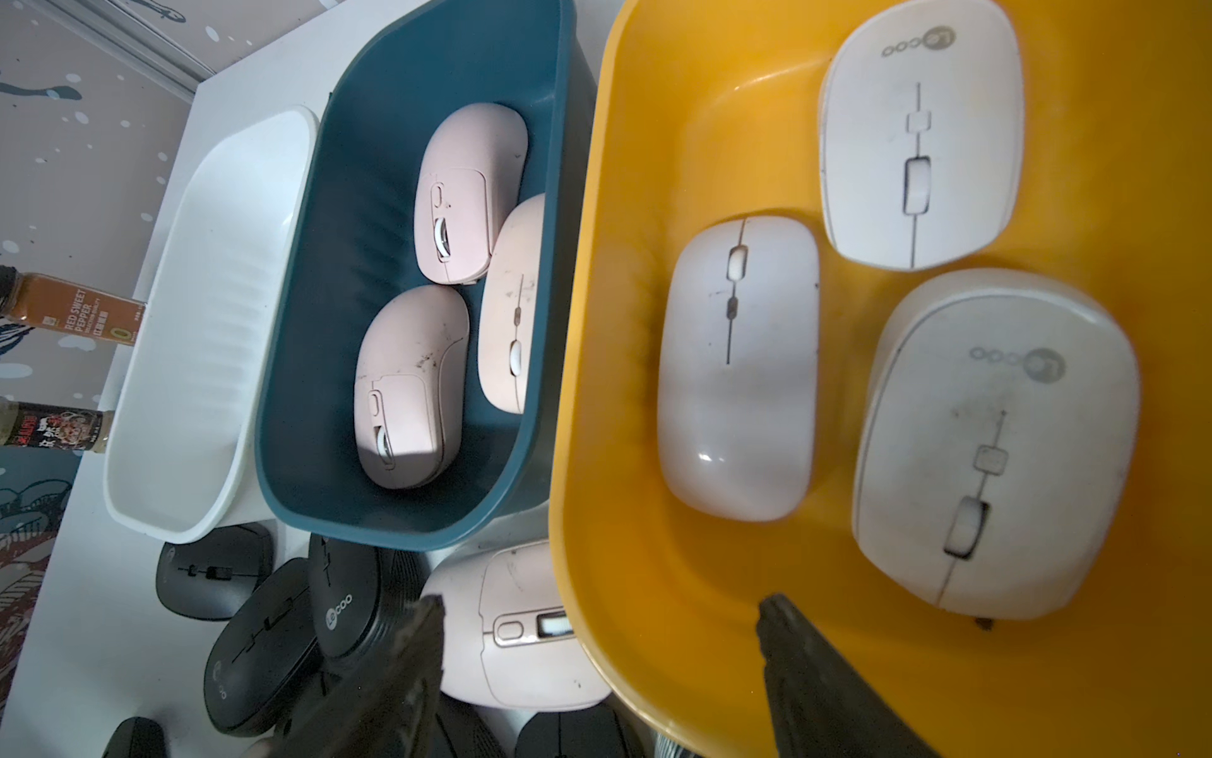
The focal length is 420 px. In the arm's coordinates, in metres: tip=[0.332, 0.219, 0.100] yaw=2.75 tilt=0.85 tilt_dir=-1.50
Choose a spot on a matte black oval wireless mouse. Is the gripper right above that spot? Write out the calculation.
Matte black oval wireless mouse: pixel (363, 580)
Going straight down, the gripper lands at: (697, 570)
Gap right in the picture ≈ -0.161 m
Gap up in the picture ≈ -0.012 m
Picture right, in the arm's axes = (cos(yaw), sin(yaw)) = (cos(2.75), sin(2.75)) = (-0.924, 0.382)
Picture up, in the arm's axes = (-sin(yaw), cos(yaw)) = (-0.382, -0.924)
Move = gap right × picture right + gap up × picture up = -0.161 × (-0.924, 0.382) + (-0.012) × (-0.382, -0.924) = (0.153, -0.050) m
Target = tip + move = (0.332, 0.219) + (0.153, -0.050) = (0.485, 0.169) m
Distance to move = √(0.153² + (-0.050)²) = 0.161 m
Lined up (within 0.02 m)? 0.161 ≥ 0.02, so no
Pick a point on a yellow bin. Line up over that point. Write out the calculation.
Yellow bin: pixel (1092, 680)
Going straight down, the gripper lands at: (697, 570)
Gap right in the picture ≈ 0.104 m
Gap up in the picture ≈ -0.016 m
Picture right, in the arm's axes = (cos(yaw), sin(yaw)) = (cos(2.75), sin(2.75)) = (-0.924, 0.382)
Picture up, in the arm's axes = (-sin(yaw), cos(yaw)) = (-0.382, -0.924)
Move = gap right × picture right + gap up × picture up = 0.104 × (-0.924, 0.382) + (-0.016) × (-0.382, -0.924) = (-0.090, 0.055) m
Target = tip + move = (0.332, 0.219) + (-0.090, 0.055) = (0.242, 0.274) m
Distance to move = √((-0.090)² + 0.055²) = 0.105 m
Lined up before moving (within 0.02 m)? 0.105 ≥ 0.02, so no
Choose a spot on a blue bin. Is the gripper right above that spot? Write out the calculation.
Blue bin: pixel (464, 51)
Going straight down, the gripper lands at: (697, 570)
Gap right in the picture ≈ -0.100 m
Gap up in the picture ≈ 0.239 m
Picture right, in the arm's axes = (cos(yaw), sin(yaw)) = (cos(2.75), sin(2.75)) = (-0.924, 0.382)
Picture up, in the arm's axes = (-sin(yaw), cos(yaw)) = (-0.382, -0.924)
Move = gap right × picture right + gap up × picture up = -0.100 × (-0.924, 0.382) + 0.239 × (-0.382, -0.924) = (0.001, -0.259) m
Target = tip + move = (0.332, 0.219) + (0.001, -0.259) = (0.333, -0.040) m
Distance to move = √(0.001² + (-0.259)²) = 0.259 m
Lined up (within 0.02 m)? 0.259 ≥ 0.02, so no
